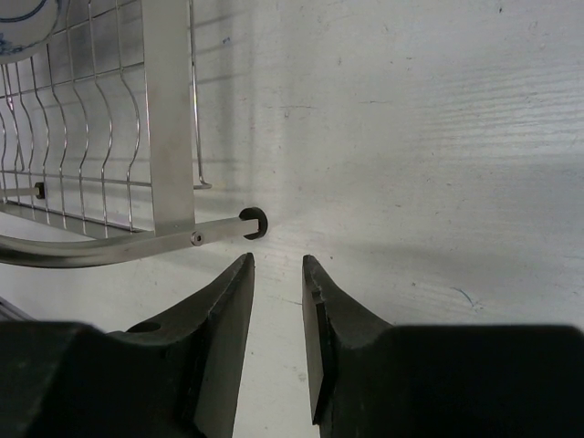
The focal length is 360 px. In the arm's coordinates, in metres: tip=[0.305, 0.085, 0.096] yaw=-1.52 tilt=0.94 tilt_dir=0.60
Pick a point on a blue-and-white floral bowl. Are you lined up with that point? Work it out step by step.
Blue-and-white floral bowl: pixel (27, 20)
Where the gripper would land if it went straight down: (362, 238)
Gap right in the image ≈ -0.208 m
Gap up in the image ≈ 0.141 m
Image right, in the arm's axes = (cos(yaw), sin(yaw)) = (cos(-1.52), sin(-1.52)) = (0.051, -0.999)
Image up, in the arm's axes = (-sin(yaw), cos(yaw)) = (0.999, 0.051)
Move = gap right * image right + gap up * image up = -0.208 * (0.051, -0.999) + 0.141 * (0.999, 0.051) = (0.130, 0.215) m
New position = tip + move = (0.305, 0.085) + (0.130, 0.215) = (0.435, 0.300) m
Distance to move = sqrt(0.130^2 + 0.215^2) = 0.251 m
Lined up (within 0.02 m)? 0.251 >= 0.02, so no
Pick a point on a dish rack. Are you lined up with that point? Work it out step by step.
Dish rack: pixel (100, 134)
Where the gripper would land if it went straight down: (362, 238)
Gap right in the image ≈ -0.298 m
Gap up in the image ≈ 0.079 m
Image right, in the arm's axes = (cos(yaw), sin(yaw)) = (cos(-1.52), sin(-1.52)) = (0.051, -0.999)
Image up, in the arm's axes = (-sin(yaw), cos(yaw)) = (0.999, 0.051)
Move = gap right * image right + gap up * image up = -0.298 * (0.051, -0.999) + 0.079 * (0.999, 0.051) = (0.064, 0.302) m
New position = tip + move = (0.305, 0.085) + (0.064, 0.302) = (0.369, 0.387) m
Distance to move = sqrt(0.064^2 + 0.302^2) = 0.309 m
Lined up (within 0.02 m)? 0.309 >= 0.02, so no
